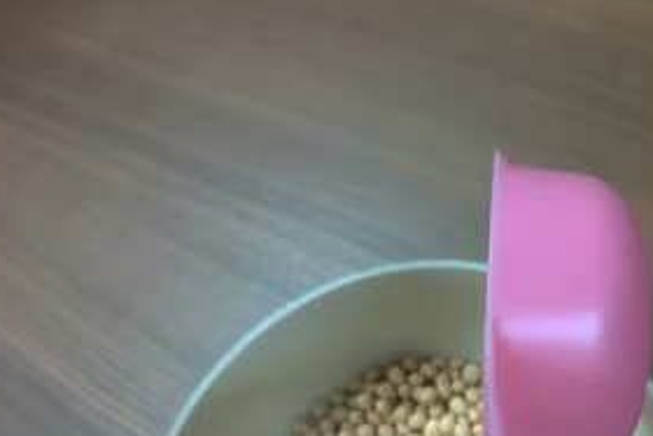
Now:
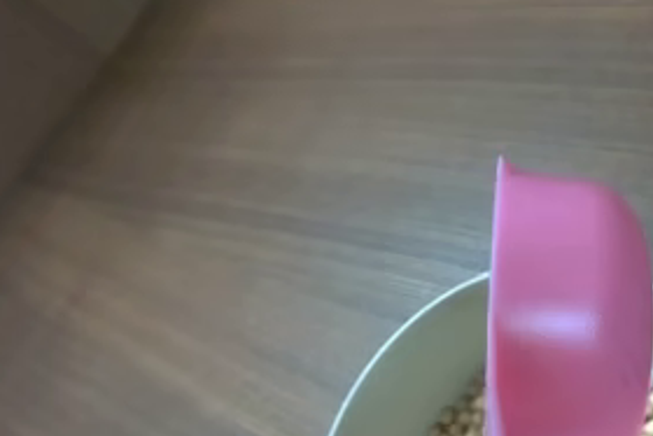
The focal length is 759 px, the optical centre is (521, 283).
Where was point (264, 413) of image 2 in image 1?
[74, 357]
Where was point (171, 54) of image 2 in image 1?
out of view
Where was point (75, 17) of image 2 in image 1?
out of view
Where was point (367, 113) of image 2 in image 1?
[260, 44]
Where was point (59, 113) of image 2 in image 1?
out of view
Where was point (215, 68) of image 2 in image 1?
out of view
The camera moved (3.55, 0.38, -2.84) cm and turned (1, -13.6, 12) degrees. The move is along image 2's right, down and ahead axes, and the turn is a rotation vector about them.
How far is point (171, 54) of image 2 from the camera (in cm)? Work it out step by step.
Same point in image 1: out of view, so can't triangulate
Depth ≈ 77.6 cm
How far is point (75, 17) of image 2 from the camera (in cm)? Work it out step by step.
Same point in image 1: out of view, so can't triangulate
Depth ≈ 81.6 cm
